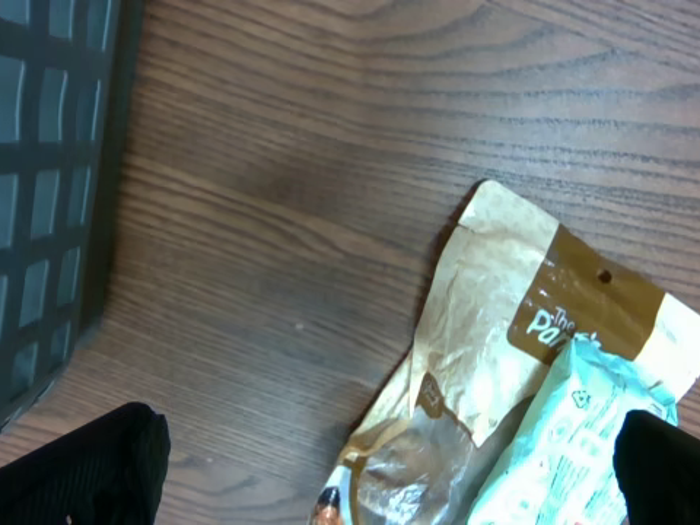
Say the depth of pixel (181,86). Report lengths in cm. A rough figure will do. approx. 24 cm
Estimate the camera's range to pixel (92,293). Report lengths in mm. approx. 260 mm
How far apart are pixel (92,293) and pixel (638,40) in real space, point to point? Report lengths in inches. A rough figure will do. approx. 12 in
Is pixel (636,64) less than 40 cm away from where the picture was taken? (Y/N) Y
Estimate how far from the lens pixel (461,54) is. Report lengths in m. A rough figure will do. approx. 0.22 m
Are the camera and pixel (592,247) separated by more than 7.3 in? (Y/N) Y
